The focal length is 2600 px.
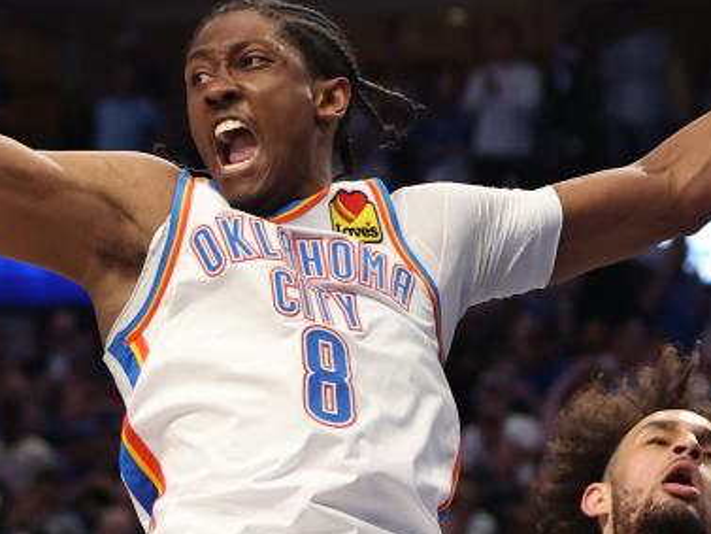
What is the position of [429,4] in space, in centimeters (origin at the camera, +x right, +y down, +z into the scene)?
(58, -206, 2053)

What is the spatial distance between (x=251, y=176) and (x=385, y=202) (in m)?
0.28

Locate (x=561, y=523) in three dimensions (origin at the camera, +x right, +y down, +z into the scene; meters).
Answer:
(0.41, 0.52, 5.29)

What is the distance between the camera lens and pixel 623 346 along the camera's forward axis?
13564 millimetres

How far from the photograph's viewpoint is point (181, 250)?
4.33m

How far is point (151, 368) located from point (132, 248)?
229mm

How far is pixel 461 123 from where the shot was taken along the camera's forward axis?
54.8ft

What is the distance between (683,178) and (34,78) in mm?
17292

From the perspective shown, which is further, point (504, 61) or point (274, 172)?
point (504, 61)

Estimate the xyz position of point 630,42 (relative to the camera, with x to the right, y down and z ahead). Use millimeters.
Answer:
(1766, -1442, 16821)

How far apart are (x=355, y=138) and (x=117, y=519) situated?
23.9 ft

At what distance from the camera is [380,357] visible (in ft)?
14.1

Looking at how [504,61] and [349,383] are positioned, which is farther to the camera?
[504,61]

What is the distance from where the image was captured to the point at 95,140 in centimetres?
1784

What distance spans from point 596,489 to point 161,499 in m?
1.07

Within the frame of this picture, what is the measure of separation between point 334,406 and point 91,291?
519mm

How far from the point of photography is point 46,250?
433 cm

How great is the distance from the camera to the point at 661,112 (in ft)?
54.3

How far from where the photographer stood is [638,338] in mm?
13521

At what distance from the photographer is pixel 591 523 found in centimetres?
529
